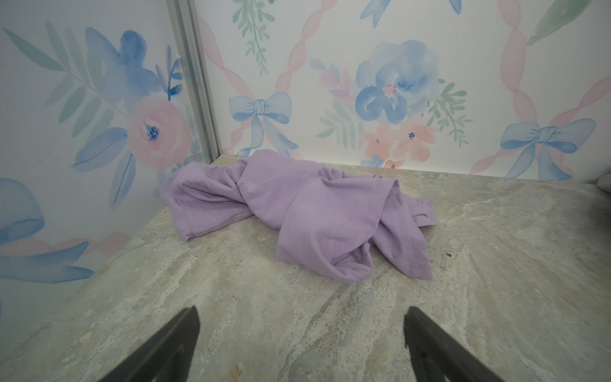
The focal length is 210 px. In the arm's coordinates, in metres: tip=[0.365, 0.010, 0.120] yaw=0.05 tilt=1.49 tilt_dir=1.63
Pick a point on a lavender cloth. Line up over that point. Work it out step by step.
Lavender cloth: pixel (334, 211)
Spot straight below the gripper: below the picture
Gap right in the picture ~ 0.042 m
Gap up in the picture ~ 0.156 m
Picture right, in the arm's axes = (cos(yaw), sin(yaw)) = (cos(0.05), sin(0.05)) = (0.999, 0.050)
Picture up, in the arm's axes = (-sin(yaw), cos(yaw)) = (-0.050, 0.999)
Move = gap right * picture right + gap up * picture up = 0.042 * (0.999, 0.050) + 0.156 * (-0.050, 0.999) = (0.034, 0.158) m
Goal = tip + move = (0.365, 0.010) + (0.034, 0.158) = (0.399, 0.168) m
Length of the move = sqrt(0.034**2 + 0.158**2) = 0.162 m
Lined up before moving (within 0.02 m)? 0.162 >= 0.02, so no
